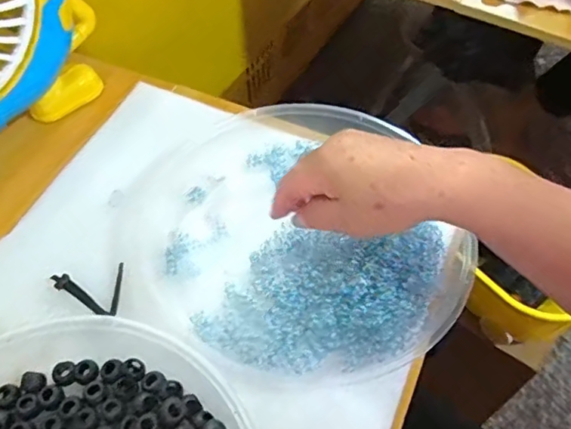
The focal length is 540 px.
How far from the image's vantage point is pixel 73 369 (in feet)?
1.144

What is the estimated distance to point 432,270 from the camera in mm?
397

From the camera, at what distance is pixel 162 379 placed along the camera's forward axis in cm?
34.4

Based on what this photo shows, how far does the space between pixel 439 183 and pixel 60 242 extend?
284mm

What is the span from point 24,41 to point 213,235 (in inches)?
9.09

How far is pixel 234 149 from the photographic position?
467 mm

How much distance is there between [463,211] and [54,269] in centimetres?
28.9

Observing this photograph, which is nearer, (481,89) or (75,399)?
(75,399)

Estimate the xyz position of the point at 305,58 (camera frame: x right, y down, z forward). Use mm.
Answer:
(47, -365, 1259)

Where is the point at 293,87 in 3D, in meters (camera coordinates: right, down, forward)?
(0.019, -0.311, 1.313)

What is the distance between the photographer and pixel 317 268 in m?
0.394

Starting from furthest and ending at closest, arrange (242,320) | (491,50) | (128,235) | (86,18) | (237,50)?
1. (491,50)
2. (237,50)
3. (86,18)
4. (128,235)
5. (242,320)

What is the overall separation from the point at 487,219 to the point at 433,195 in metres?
0.035

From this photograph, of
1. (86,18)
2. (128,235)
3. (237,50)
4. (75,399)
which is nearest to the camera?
(75,399)

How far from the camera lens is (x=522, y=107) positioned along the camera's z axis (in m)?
1.021

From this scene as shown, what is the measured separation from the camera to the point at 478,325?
650mm

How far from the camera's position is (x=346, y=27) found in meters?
1.182

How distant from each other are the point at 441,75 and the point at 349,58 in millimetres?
221

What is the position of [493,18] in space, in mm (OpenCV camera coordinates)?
(235, -222, 608)

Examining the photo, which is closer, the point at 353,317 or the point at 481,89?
the point at 353,317

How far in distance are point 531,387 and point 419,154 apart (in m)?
0.775

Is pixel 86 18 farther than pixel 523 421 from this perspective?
No

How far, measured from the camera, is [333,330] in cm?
36.6
